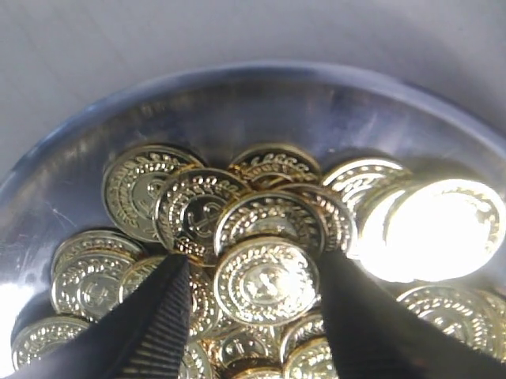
Operator: Jaw opening for the gold coin at 267,166 (cm)?
Robot: 1.2 cm.
Operator: I'm curious how long the gold coin at 267,166 is. [cm]
Robot: 2.4 cm.
Operator: For this image, determine the depth of the gold coin at 267,166. [cm]
Robot: 11.0 cm.
